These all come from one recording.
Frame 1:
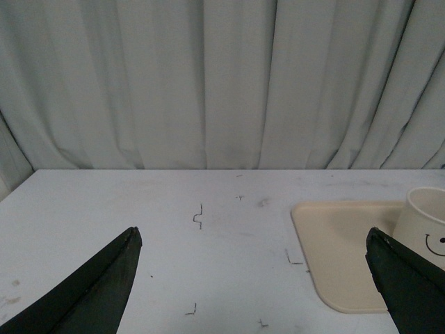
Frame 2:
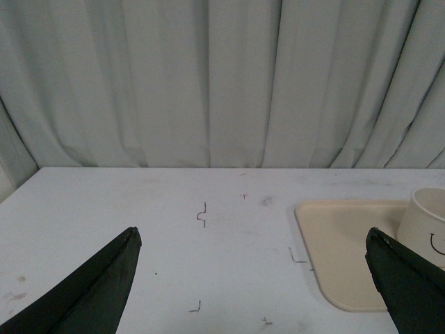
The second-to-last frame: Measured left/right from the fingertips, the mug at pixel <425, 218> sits 0.254 metres right.
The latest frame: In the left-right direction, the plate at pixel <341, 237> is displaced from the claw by 0.188 metres right.
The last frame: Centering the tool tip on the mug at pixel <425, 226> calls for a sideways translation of 0.259 metres right.
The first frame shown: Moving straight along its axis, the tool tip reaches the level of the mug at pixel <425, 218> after 0.199 metres.
